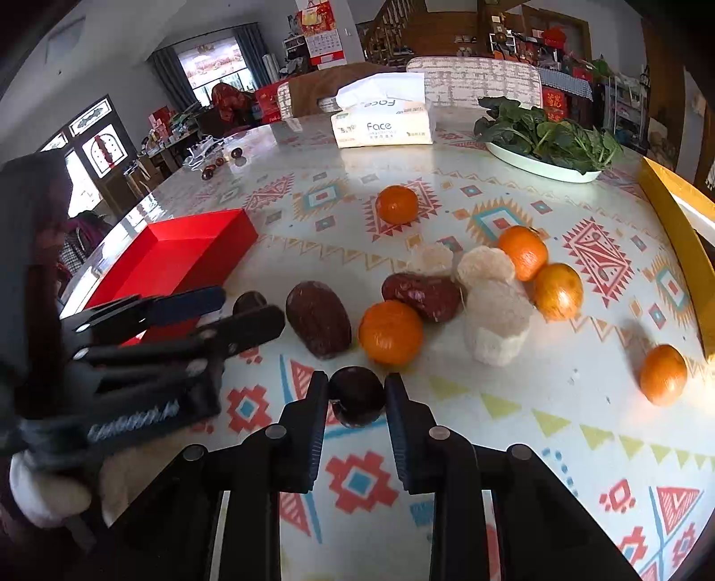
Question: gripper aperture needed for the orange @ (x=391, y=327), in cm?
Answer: Approximately 3.2 cm

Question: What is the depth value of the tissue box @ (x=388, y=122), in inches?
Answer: Approximately 11.8 in

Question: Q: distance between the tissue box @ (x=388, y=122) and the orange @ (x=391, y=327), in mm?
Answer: Approximately 309 mm

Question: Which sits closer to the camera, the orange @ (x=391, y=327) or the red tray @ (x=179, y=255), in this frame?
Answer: The orange

